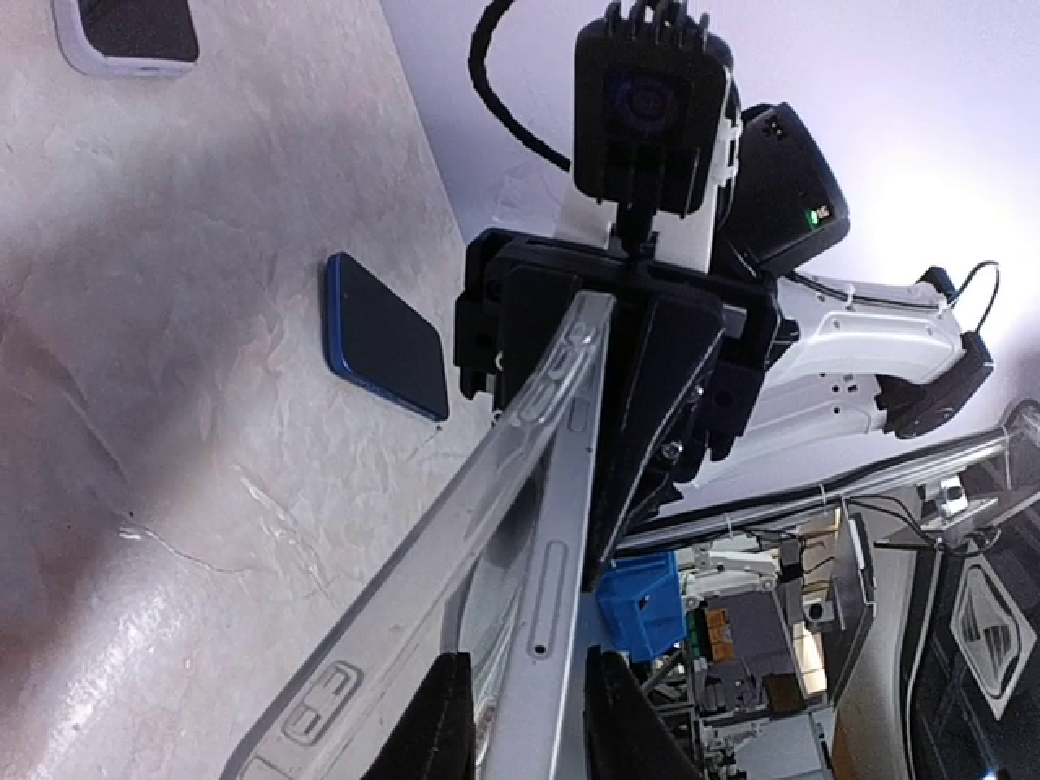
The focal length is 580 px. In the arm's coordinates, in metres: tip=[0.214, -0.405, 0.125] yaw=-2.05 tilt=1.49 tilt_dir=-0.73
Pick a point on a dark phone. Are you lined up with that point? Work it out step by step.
Dark phone: pixel (124, 28)
Spot straight below the gripper: (126, 683)
Gap right in the image ≈ -0.148 m
Gap up in the image ≈ 0.162 m
Image right, in the arm's axes = (cos(yaw), sin(yaw)) = (cos(-2.05), sin(-2.05)) = (-0.461, -0.887)
Image up, in the arm's axes = (-sin(yaw), cos(yaw)) = (0.887, -0.461)
Move = gap right × image right + gap up × image up = -0.148 × (-0.461, -0.887) + 0.162 × (0.887, -0.461) = (0.212, 0.057) m
Target = tip + move = (0.214, -0.405) + (0.212, 0.057) = (0.426, -0.348) m
Length of the move = √(0.212² + 0.057²) = 0.220 m
Lined up (within 0.02 m)? 0.220 ≥ 0.02, so no
